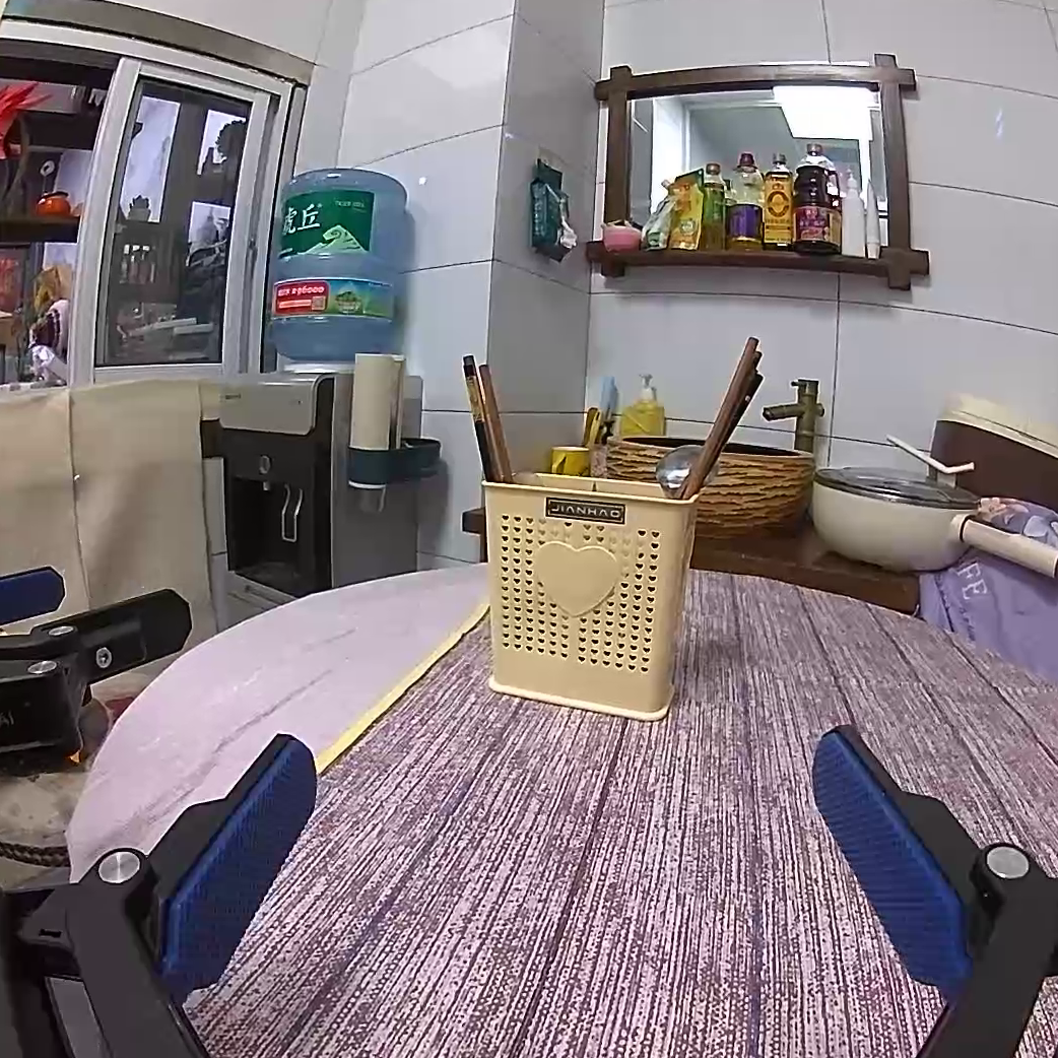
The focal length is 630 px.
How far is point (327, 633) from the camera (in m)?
0.536
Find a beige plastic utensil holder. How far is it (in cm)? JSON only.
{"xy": [586, 557], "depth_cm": 40.7}
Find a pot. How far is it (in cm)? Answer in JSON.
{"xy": [879, 517], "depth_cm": 81.7}
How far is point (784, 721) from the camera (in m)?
0.419
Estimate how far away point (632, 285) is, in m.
1.382
